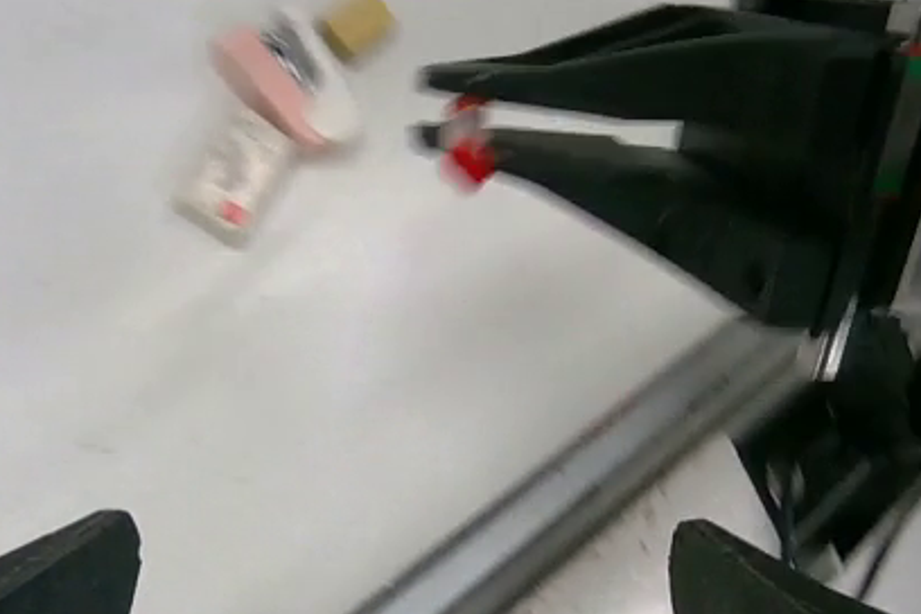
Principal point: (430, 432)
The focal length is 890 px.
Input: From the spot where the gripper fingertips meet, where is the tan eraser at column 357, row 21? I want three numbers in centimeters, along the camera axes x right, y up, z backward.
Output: (-2.9, 21.0, -26.4)
